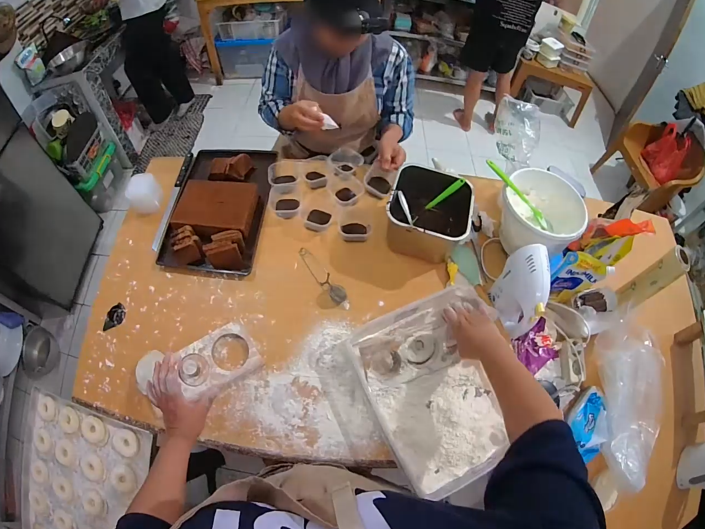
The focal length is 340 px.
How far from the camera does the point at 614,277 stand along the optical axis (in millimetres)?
666

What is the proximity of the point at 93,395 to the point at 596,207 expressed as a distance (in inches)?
104.49

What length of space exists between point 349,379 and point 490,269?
1.332 feet

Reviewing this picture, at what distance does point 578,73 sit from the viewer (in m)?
1.857

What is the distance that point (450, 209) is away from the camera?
78.2 cm

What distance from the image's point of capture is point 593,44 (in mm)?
1693

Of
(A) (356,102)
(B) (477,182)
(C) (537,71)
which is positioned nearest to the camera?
(A) (356,102)

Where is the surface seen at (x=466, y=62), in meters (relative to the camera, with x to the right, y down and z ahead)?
(0.742, -1.257, 1.775)

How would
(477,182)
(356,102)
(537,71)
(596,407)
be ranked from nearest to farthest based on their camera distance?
(596,407) → (356,102) → (477,182) → (537,71)

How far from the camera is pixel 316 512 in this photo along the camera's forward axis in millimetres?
248

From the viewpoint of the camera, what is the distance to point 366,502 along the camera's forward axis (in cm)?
25.5

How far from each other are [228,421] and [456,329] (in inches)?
18.55

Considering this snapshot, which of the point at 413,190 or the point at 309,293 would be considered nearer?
the point at 309,293

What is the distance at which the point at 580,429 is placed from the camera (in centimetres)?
55.2

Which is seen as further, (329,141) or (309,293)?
(329,141)

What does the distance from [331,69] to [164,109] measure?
165.3 cm

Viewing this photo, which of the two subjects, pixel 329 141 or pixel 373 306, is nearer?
pixel 373 306

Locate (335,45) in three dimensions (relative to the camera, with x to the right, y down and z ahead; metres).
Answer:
(-0.029, -0.469, 0.618)

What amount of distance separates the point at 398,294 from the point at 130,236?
68.2 cm

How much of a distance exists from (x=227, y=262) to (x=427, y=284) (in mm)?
443

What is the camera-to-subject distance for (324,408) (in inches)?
24.03

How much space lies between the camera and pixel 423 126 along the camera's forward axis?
2.002 meters

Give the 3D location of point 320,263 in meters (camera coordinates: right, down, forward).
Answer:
(-0.070, -0.003, 0.749)
